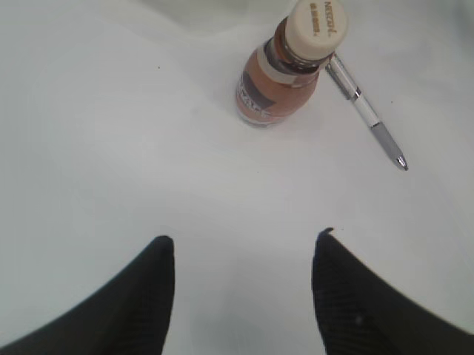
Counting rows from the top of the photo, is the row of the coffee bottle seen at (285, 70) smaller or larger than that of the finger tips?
Smaller

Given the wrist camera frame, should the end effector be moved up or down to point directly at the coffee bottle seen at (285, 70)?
Up

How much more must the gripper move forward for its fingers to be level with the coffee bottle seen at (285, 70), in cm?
Around 13.7 centimeters

